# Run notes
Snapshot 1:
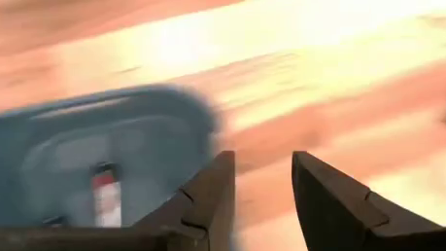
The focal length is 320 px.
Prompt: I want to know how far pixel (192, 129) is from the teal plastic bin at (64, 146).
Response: About 3.6 inches

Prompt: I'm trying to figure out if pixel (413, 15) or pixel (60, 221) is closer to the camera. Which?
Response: Pixel (60, 221)

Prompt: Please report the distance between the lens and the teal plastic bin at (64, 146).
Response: About 9.0 inches

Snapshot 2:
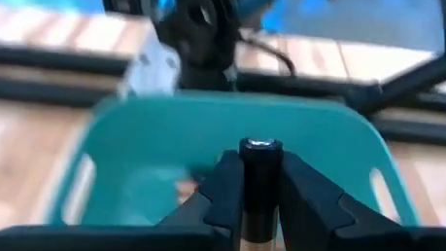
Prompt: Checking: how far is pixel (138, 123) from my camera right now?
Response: About 10.0 inches

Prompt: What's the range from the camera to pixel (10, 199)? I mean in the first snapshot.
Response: About 8.4 inches

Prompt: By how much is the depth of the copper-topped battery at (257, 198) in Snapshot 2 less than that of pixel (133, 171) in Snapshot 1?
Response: 5.6 inches

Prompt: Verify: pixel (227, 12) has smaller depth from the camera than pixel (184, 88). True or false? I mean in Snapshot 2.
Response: True

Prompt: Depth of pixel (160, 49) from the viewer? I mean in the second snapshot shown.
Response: About 14.5 inches

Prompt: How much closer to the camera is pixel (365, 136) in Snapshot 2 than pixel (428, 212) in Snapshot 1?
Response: 2.2 inches

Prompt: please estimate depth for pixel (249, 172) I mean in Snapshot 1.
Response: About 10.0 inches

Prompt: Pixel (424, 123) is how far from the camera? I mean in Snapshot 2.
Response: About 12.7 inches

